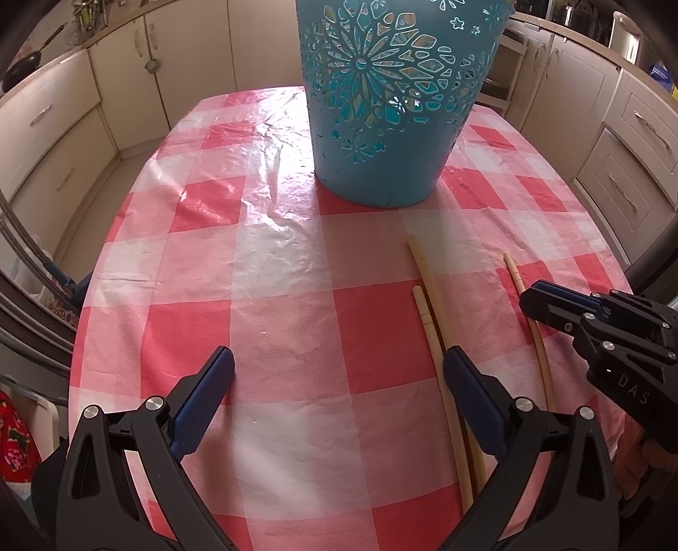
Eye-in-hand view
(1) Tell me the distance between the teal cut-out basket @ x=394, y=106 and the red-and-white checked tablecloth @ x=297, y=263. Use cm. Just the number.
Solution: 10.1
(2) Where along the depth axis is point x=395, y=64, counting from the camera? Use cm. Just the number.
Solution: 8.7
(3) Quick check: how far is point x=311, y=327 from point x=165, y=203? Use cm. Just the number.
Solution: 15.6
(4) Depth estimate for the teal cut-out basket @ x=394, y=106, please. Use cm. Just the number.
Solution: 10.8
(5) Give the depth of the red-and-white checked tablecloth @ x=297, y=263 relative to the camera. Use cm. Just the number.
Solution: 14.7
(6) How far away does point x=165, y=203 sit from the point where this was shot? Use cm. Just the number.
Solution: 17.0
